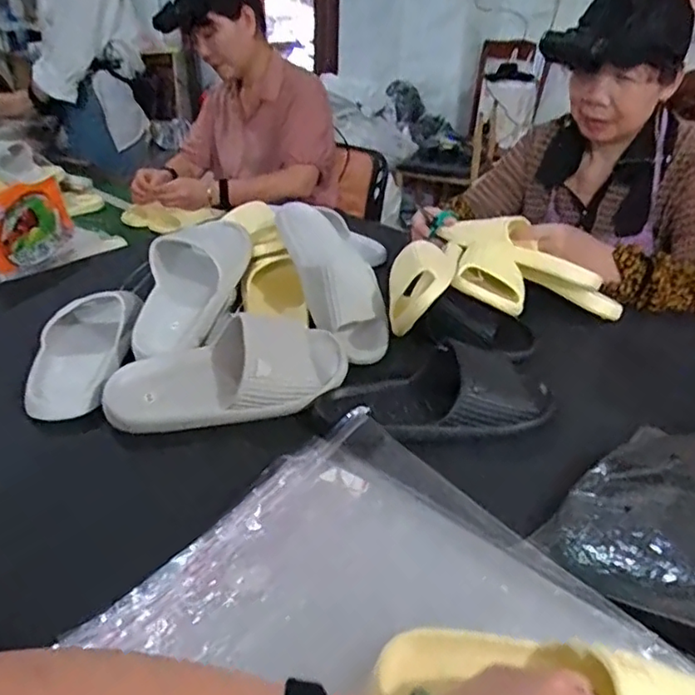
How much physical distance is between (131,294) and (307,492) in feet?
1.54

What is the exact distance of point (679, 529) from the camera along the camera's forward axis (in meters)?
0.47

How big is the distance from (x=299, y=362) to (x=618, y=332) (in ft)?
1.67

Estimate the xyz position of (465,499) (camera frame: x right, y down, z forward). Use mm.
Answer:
(98, 126, 499)

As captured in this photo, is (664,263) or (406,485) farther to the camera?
(664,263)

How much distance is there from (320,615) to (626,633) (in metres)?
0.22

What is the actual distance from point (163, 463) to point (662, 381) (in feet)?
2.16

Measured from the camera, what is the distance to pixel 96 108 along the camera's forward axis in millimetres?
1997

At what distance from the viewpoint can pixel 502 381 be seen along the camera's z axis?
2.194 ft

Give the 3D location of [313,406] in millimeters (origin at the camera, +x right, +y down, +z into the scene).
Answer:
(-38, 67, 679)

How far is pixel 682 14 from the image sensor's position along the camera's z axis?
37.03 inches

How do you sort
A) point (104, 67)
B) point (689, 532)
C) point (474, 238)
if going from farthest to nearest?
1. point (104, 67)
2. point (474, 238)
3. point (689, 532)

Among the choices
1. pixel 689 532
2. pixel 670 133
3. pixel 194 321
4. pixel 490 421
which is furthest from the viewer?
pixel 670 133

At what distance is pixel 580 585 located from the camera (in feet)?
1.49

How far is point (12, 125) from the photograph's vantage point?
1964 mm

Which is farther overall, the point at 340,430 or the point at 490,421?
the point at 490,421

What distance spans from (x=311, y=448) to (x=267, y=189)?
3.531 feet

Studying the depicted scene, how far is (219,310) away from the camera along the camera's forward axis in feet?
2.52

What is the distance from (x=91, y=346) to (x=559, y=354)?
60.4cm

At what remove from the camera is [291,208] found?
2.815 ft

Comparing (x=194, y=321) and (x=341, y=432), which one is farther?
(x=194, y=321)

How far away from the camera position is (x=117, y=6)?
1.74m

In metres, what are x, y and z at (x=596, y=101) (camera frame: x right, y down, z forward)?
(0.421, -0.416, 1.019)
